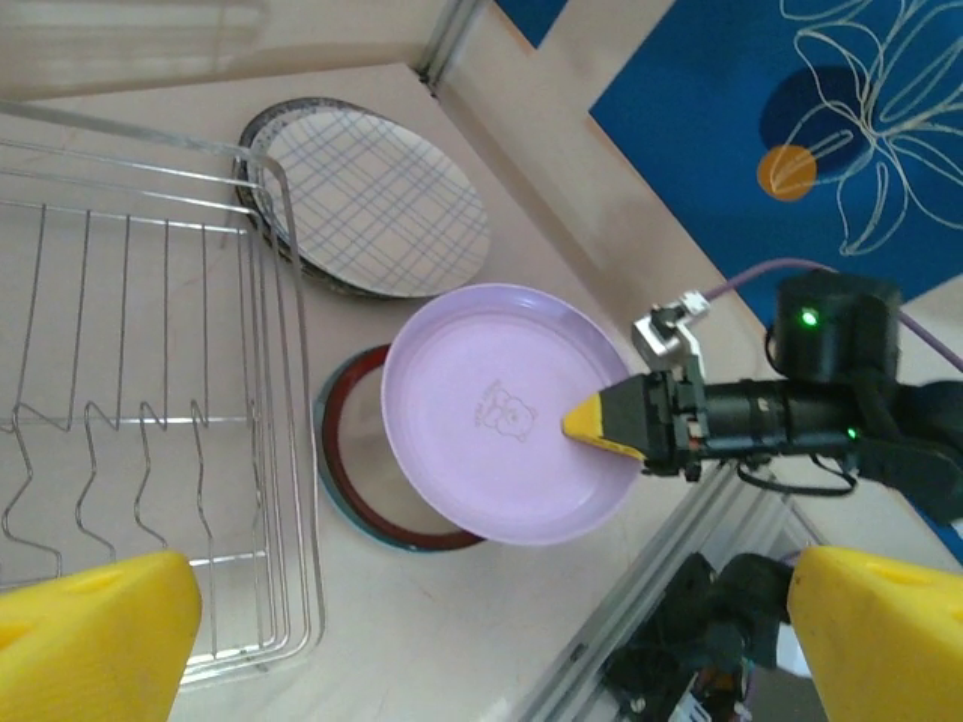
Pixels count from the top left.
gripper lateral delta to the lilac plate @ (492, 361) ... Right by 0.4 centimetres.
gripper tip distance to the rack @ (155, 417) ... 44.2 centimetres.
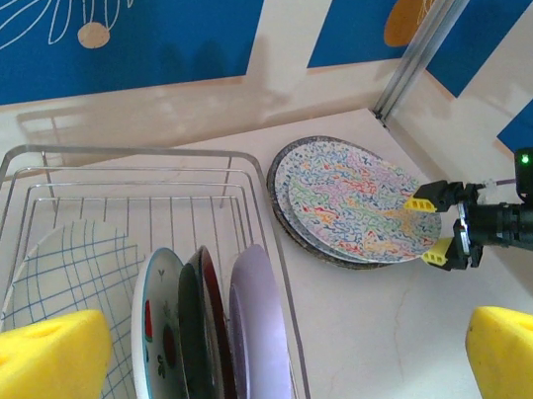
gripper lateral delta to the smaller white plate @ (257, 327) ... Left by 2.3 centimetres.
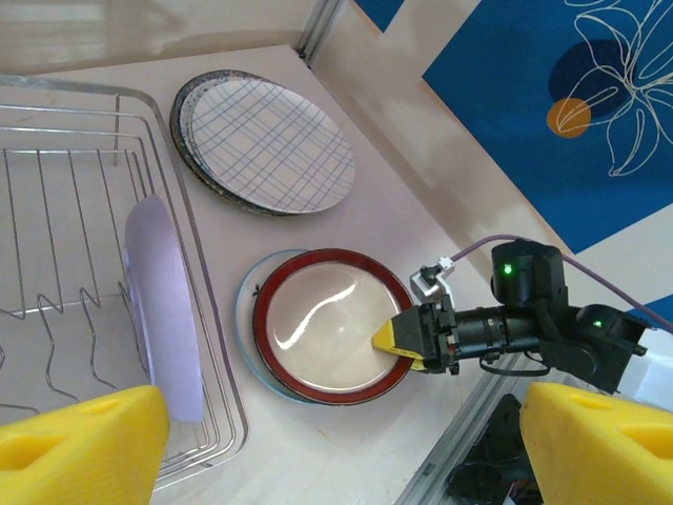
gripper lateral delta to the red-rimmed speckled plate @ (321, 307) ... Left by 2.5 centimetres.
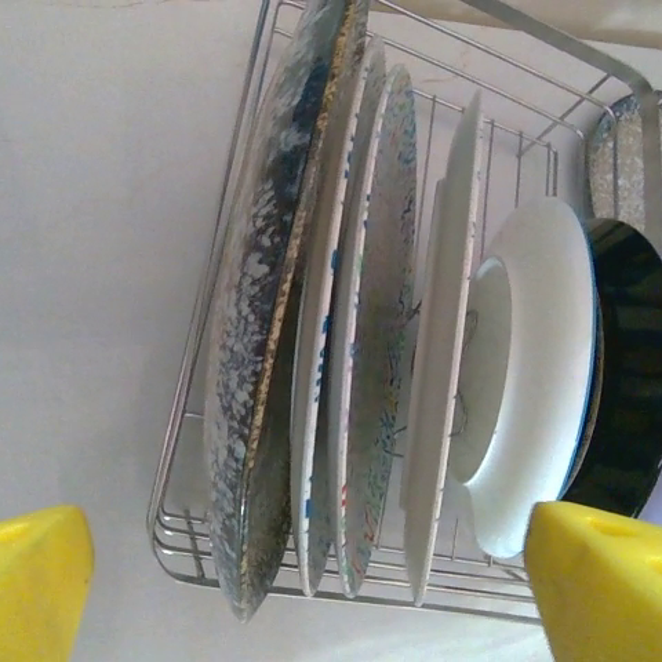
gripper lateral delta to the speckled grey-brown plate @ (257, 297) ... Left by 1.1 centimetres.
